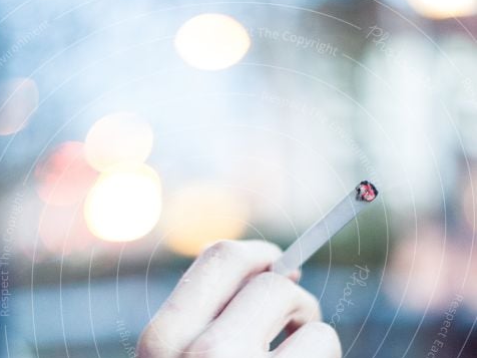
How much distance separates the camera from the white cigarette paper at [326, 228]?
414 mm
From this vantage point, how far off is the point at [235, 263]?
412 mm
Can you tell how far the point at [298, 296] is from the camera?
416 mm
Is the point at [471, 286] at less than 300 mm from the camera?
no
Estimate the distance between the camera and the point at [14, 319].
410 mm
